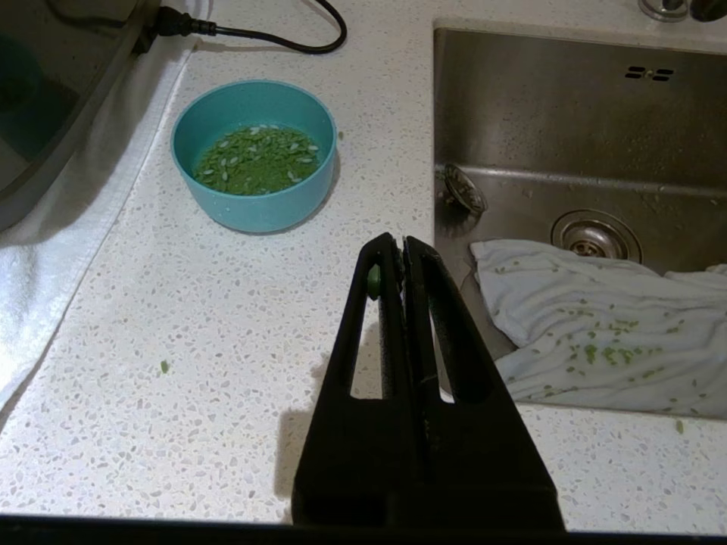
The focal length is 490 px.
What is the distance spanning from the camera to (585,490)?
26.7 centimetres

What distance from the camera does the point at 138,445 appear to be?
0.256 metres

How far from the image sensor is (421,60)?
0.428 m

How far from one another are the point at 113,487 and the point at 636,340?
470 millimetres

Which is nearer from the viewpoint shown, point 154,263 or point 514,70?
point 154,263

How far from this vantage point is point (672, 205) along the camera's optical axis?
1.946 feet

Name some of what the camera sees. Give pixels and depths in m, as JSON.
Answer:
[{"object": "counter", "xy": [208, 364], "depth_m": 0.281}]

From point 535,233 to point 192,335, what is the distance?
41.6 cm

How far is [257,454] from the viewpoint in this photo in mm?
258

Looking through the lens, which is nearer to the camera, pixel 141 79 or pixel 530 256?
pixel 141 79

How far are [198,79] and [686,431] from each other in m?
0.424

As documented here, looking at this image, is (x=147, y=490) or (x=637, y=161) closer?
(x=147, y=490)

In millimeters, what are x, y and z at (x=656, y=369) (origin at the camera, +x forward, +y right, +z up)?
(479, 286, -94)

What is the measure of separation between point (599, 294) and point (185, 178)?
1.387 ft

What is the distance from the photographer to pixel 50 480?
24.5 cm

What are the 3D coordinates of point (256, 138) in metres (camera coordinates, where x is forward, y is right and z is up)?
(0.354, -0.079, 0.098)

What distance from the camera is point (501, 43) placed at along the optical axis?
0.478 meters

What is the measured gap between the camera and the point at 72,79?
268 millimetres
